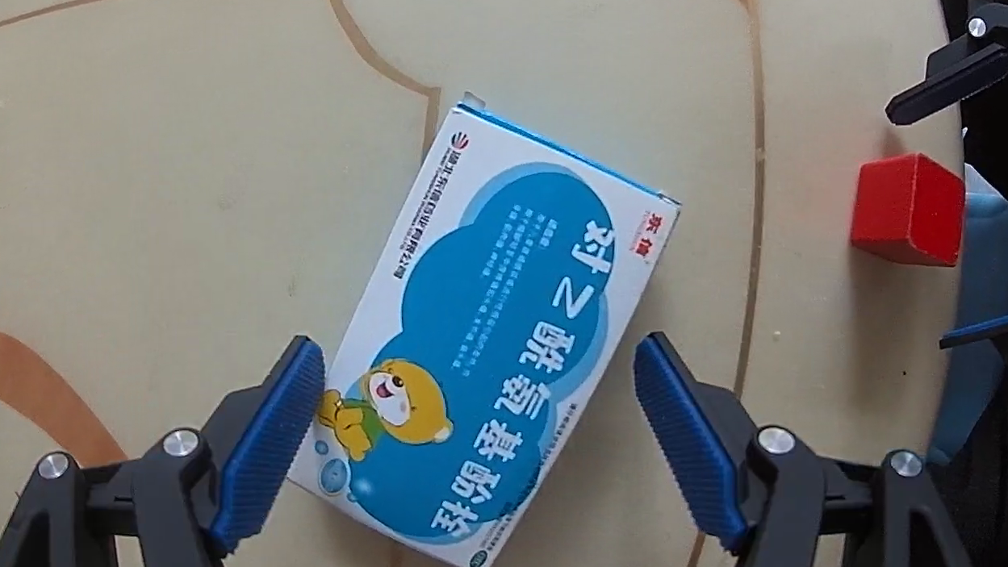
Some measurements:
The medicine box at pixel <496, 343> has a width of 60 millimeters.
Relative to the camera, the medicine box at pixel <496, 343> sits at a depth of 112 millimeters.
